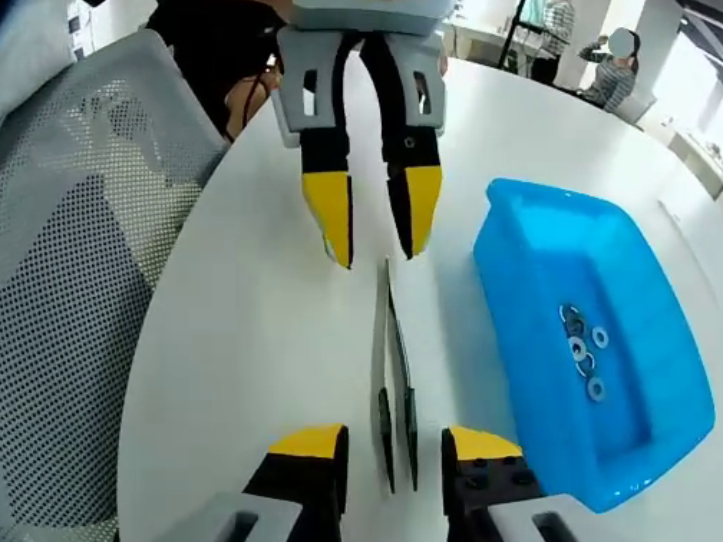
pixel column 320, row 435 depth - 93 mm
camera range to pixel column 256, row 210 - 201 mm
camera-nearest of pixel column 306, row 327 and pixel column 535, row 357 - pixel column 535, row 357
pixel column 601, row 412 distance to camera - 117 mm
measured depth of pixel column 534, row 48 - 1375 mm
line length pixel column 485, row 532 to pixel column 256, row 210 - 211 mm
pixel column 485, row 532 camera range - 41 mm
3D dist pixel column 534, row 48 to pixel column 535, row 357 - 2262 mm
